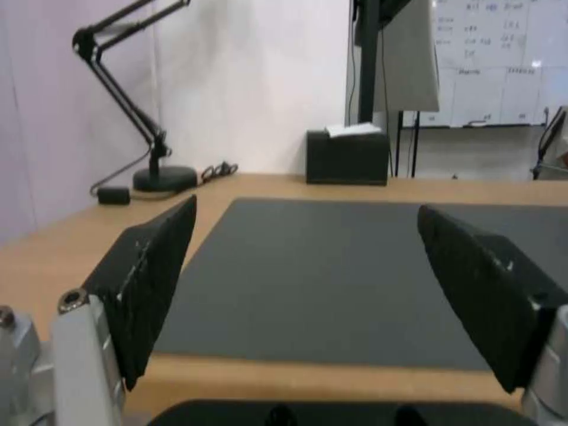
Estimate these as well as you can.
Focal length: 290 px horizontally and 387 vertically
Is pixel x=345, y=327 nearer the camera than pixel x=475, y=198, or is it the reverse? Use a full sentence.
=> Of pixel x=345, y=327 and pixel x=475, y=198, the shallower in depth is pixel x=345, y=327.
Is pixel x=330, y=332 nearer the camera than pixel x=244, y=124, or is it the reverse? Use a full sentence.
=> Of pixel x=330, y=332 and pixel x=244, y=124, the shallower in depth is pixel x=330, y=332.
Is pixel x=525, y=68 nearer the camera than pixel x=310, y=80, or is it the reverse? Use a full sentence.
=> Of pixel x=525, y=68 and pixel x=310, y=80, the shallower in depth is pixel x=310, y=80.
How far is pixel x=270, y=249 from where the picture was taken? Use a full sentence.
=> The range from the camera to pixel x=270, y=249 is 383 mm.
